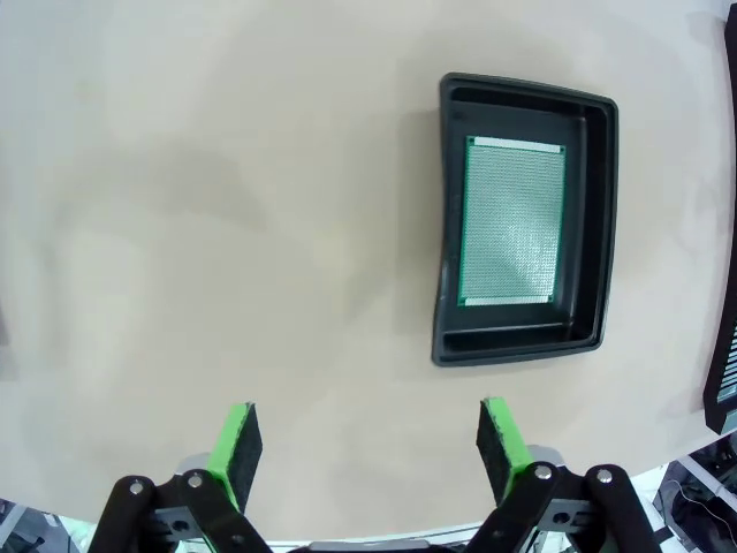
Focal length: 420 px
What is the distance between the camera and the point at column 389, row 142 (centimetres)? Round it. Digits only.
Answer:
27
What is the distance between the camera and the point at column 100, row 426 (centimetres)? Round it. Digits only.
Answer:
29
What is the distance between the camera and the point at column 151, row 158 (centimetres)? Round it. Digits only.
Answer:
25
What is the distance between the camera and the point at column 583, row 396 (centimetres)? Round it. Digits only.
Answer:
34
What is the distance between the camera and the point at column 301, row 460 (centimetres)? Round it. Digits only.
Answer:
32
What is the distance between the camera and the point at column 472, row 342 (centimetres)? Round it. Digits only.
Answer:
29
